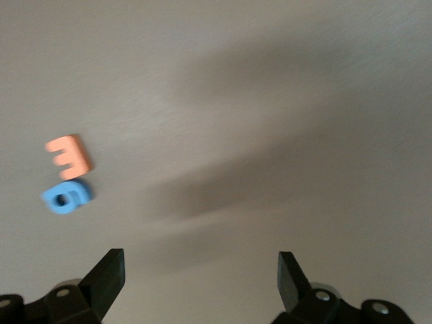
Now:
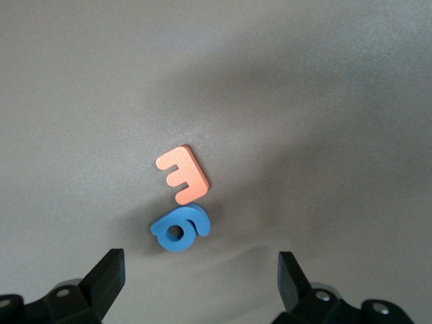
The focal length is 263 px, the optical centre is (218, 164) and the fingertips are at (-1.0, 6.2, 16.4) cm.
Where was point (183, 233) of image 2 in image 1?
[68, 200]
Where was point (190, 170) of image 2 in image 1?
[73, 154]
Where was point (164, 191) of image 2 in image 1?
[52, 168]
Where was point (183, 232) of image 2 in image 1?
[67, 200]
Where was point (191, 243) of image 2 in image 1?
[74, 208]
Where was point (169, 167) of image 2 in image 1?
[56, 150]
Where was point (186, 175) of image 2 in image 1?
[70, 158]
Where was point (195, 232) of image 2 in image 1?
[77, 201]
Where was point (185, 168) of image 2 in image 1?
[70, 152]
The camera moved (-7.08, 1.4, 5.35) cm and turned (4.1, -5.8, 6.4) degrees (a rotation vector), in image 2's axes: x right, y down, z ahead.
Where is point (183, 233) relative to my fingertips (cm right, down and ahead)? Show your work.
Match in image 1: (68, 200)
Lens distortion: small
Without the rotation = (68, 200) rotated by (-4.1, 5.8, -6.4) degrees = (105, 232)
Parallax in x = 105 - 183 = -78 px
Pixels from centre = 105 - 218 = -113 px
Depth = (focal length · move right - pixels from centre · move ahead) / parallax = (263 · (-7.08) - (-113) · 5.35) / (-78) = (-1862.04 - (-604.55)) / (-78) = -1257.49 / (-78) = 16.1 cm
Right of the camera = (x - centre x) · depth / focal length = (183 - 218) · 16.1 / 263 = -2.1 cm
Down from the camera = (y - centre y) · depth / focal length = (233 - 164) · 16.1 / 263 = 4.2 cm
From the fingertips = (right, down, depth) - fingertips = (-2.1, 4.2, 16.1) - (-1.0, 6.2, 16.4) = (-1.1, -2.0, -0.3) cm
Between the fingers? no
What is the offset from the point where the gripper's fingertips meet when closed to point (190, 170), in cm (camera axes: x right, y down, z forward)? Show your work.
Match in image 1: (73, 154)
Lens distortion: small
Without the rotation = (73, 154) rotated by (-4.1, 5.8, -6.4) degrees = (107, 187)
Parallax in x = 107 - 190 = -83 px
Pixels from centre = 107 - 218 = -111 px
Depth = (focal length · move right - pixels from centre · move ahead) / parallax = (263 · (-7.08) - (-111) · 5.35) / (-83) = (-1862.04 - (-593.85)) / (-83) = -1268.19 / (-83) = 15.3 cm
Right of the camera = (x - centre x) · depth / focal length = (190 - 218) · 15.3 / 263 = -1.6 cm
Down from the camera = (y - centre y) · depth / focal length = (170 - 164) · 15.3 / 263 = 0.3 cm
From the fingertips = (right, down, depth) - fingertips = (-1.6, 0.3, 15.3) - (-1.0, 6.2, 16.4) = (-0.6, -5.9, -1.1) cm
Between the fingers? no
